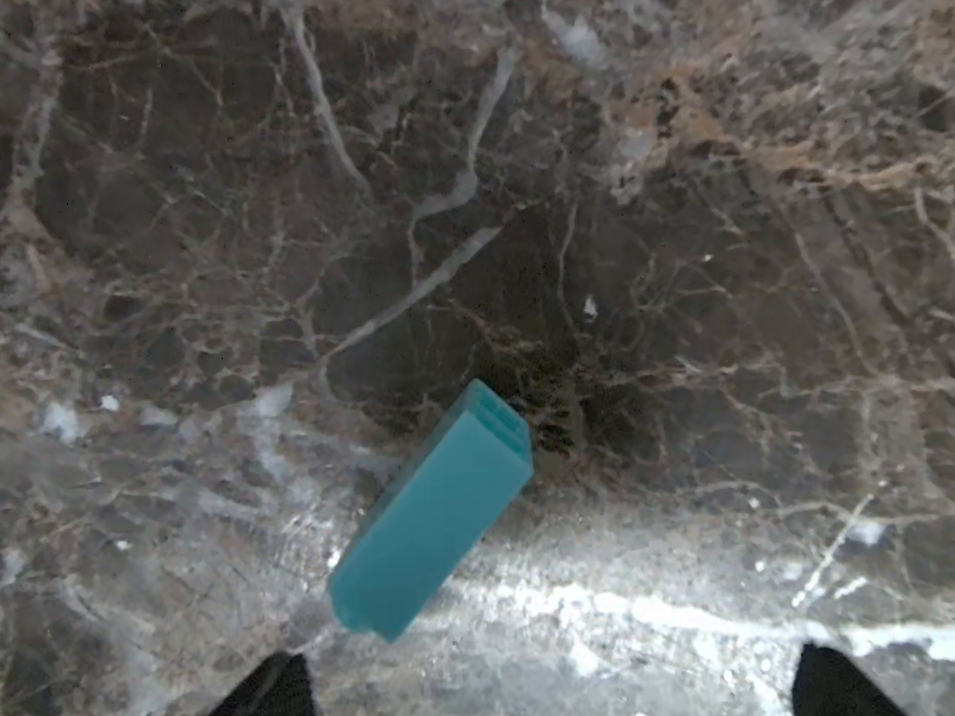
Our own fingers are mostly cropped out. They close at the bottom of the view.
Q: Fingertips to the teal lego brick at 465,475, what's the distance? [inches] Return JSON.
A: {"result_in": 1.3}
